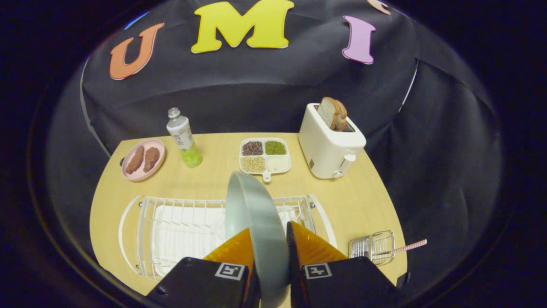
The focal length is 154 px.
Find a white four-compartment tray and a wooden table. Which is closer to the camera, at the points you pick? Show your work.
White four-compartment tray: pixel (265, 155), depth ≈ 51.3 cm
Wooden table: pixel (197, 181), depth ≈ 42.2 cm
Compare the depths: 42.2 < 51.3
Answer: wooden table
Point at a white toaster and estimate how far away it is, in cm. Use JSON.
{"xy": [330, 144], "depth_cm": 37.0}
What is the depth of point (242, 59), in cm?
42.6
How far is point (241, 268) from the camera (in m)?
0.064
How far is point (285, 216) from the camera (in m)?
0.365
